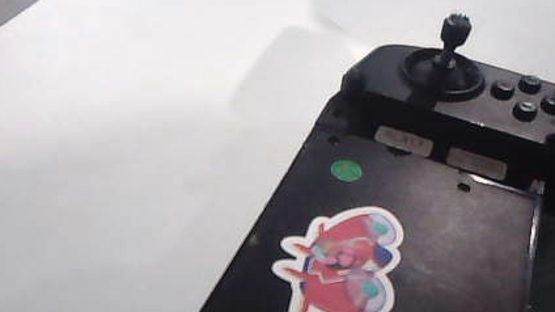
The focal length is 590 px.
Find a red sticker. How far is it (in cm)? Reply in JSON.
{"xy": [344, 258], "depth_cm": 16.7}
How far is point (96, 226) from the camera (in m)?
0.188
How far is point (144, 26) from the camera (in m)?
0.261
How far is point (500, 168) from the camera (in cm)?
20.5
